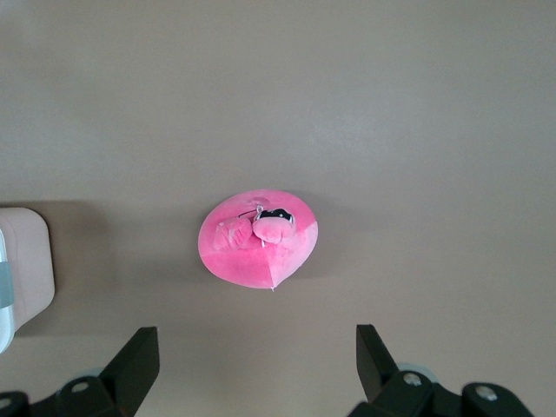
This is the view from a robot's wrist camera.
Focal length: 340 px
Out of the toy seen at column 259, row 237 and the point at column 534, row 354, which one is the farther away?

the point at column 534, row 354

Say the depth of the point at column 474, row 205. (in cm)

59.5 cm

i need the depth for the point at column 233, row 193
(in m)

0.601 m

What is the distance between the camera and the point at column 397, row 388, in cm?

10.0 cm

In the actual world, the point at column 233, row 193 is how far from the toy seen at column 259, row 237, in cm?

17.2 cm

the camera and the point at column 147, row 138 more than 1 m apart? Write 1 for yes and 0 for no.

0

